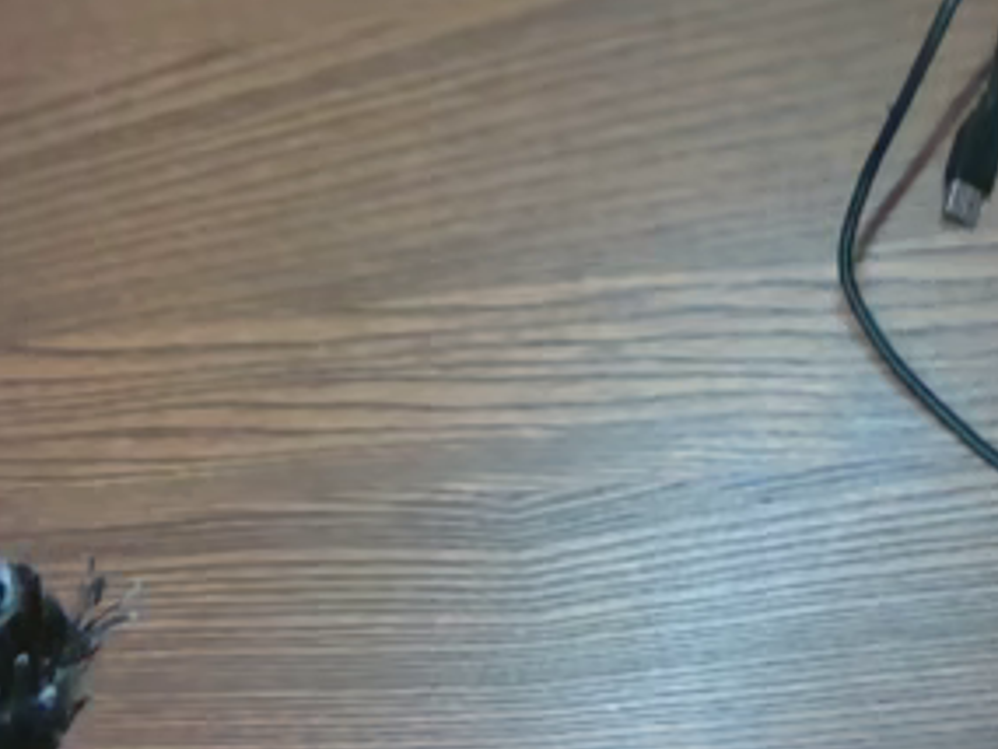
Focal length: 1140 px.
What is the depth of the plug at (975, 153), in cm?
41.1
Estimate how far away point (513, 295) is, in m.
0.412
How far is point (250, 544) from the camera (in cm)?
39.3
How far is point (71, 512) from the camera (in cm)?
40.8
